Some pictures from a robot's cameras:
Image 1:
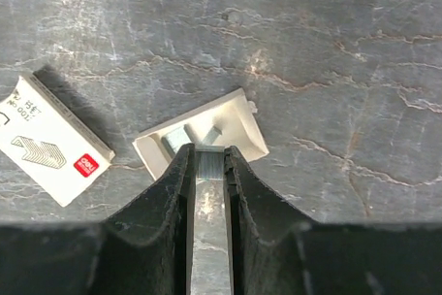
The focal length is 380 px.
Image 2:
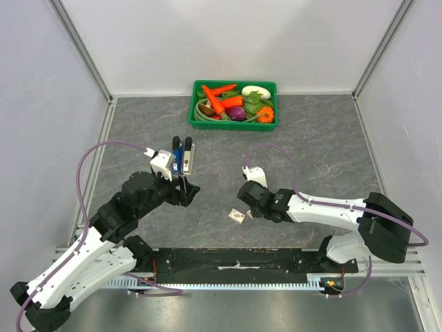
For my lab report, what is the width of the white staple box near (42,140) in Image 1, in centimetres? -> 3.2
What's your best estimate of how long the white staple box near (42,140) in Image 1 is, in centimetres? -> 5.0
